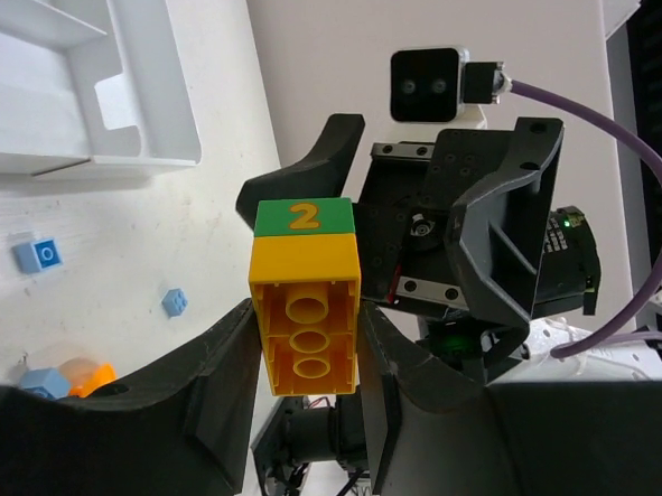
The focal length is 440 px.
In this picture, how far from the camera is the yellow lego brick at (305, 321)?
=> The depth is 13.6 cm.
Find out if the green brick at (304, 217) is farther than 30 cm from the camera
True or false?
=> False
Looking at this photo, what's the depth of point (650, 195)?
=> Maybe 308.4 cm.
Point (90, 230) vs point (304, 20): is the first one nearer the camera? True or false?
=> True
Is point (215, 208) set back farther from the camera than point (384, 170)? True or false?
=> True
